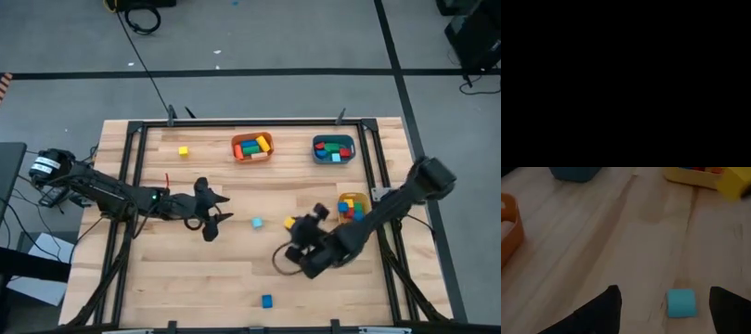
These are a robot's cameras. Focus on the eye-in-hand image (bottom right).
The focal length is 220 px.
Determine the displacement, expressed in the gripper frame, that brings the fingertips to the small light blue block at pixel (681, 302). Right by 2.5 cm, down by 7.2 cm and forward by 11.5 cm
